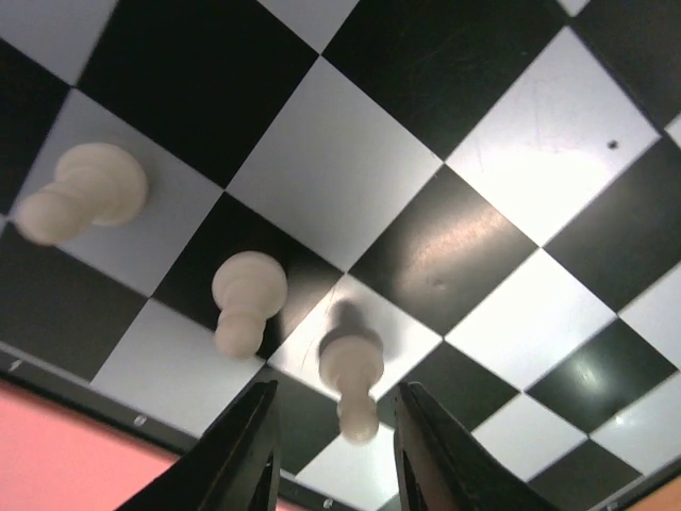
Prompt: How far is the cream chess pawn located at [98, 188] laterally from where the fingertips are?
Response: 4.2 centimetres to the left.

